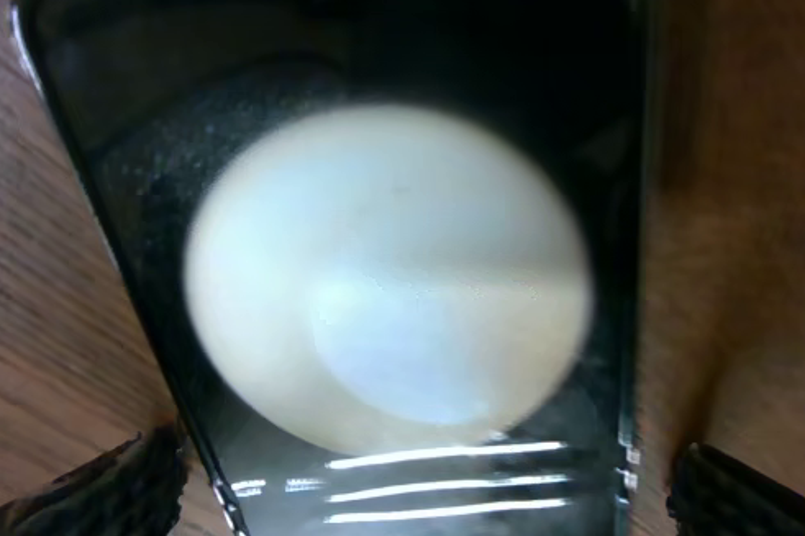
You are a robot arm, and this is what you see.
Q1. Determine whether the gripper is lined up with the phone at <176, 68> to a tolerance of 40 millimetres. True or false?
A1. False

